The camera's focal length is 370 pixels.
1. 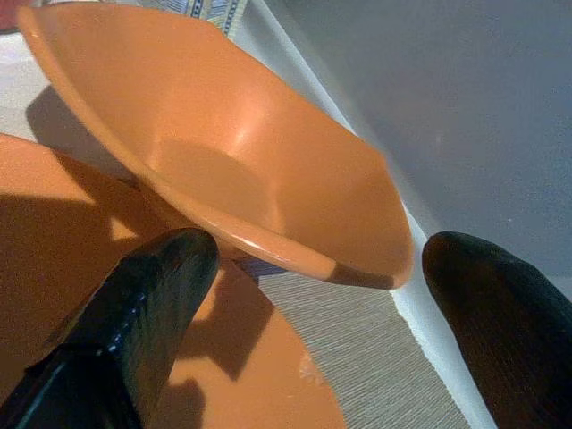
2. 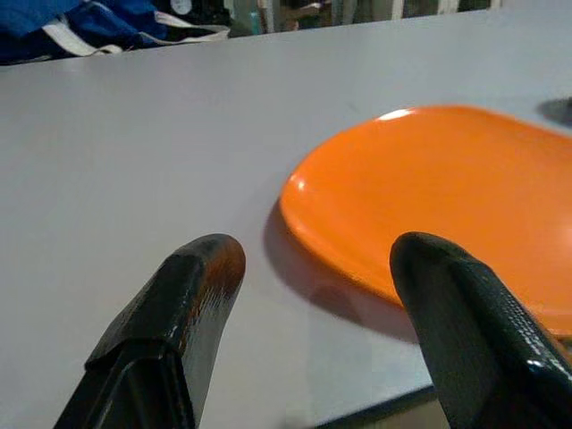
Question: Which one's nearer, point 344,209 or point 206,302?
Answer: I'd say point 206,302.

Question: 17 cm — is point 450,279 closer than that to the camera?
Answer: yes

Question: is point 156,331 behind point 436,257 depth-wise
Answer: no

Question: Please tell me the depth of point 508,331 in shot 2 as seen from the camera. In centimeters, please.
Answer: 6.0 cm.

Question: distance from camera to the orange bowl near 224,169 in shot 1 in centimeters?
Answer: Its depth is about 23.9 cm.

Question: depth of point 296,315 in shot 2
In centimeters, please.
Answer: Approximately 16.9 cm.

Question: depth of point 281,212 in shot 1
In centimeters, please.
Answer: 24.1 cm, roughly.

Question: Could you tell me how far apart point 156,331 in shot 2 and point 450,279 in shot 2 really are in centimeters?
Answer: They're about 5.7 cm apart.

